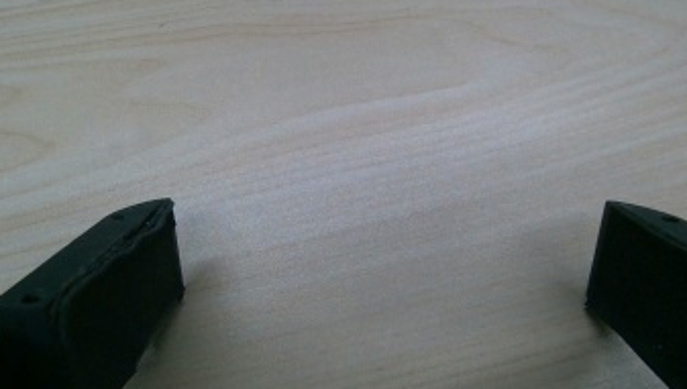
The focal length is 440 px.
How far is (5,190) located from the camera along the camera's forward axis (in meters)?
0.114

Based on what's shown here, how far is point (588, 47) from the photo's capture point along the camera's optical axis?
13.5 cm

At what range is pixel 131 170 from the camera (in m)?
0.117

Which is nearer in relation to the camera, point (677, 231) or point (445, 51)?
point (677, 231)

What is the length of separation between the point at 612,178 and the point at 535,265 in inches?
1.34

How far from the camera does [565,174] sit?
0.380 ft

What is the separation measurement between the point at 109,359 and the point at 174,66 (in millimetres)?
93

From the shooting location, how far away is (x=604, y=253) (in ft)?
0.276

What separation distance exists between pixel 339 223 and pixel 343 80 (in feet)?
0.148

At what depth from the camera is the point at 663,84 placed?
12.8 cm

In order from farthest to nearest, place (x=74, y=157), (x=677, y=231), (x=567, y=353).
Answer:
(x=74, y=157) > (x=567, y=353) > (x=677, y=231)

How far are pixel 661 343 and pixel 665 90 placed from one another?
0.285ft

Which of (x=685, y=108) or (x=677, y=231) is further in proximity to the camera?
(x=685, y=108)

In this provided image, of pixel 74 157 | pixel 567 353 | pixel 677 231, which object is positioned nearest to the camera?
pixel 677 231

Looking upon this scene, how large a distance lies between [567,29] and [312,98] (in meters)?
0.084

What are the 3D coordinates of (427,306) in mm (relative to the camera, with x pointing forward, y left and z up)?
(101, -19, -26)

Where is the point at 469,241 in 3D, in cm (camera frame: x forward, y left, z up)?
(10.8, -3.1, -1.1)

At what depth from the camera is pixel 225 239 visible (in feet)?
0.356

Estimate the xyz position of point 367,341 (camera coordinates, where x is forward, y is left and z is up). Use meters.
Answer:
(0.098, -0.005, -0.033)

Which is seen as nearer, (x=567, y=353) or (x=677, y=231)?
(x=677, y=231)

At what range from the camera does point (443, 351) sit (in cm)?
9.7

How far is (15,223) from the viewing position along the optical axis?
0.111 m

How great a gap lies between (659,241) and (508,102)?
2.51 inches
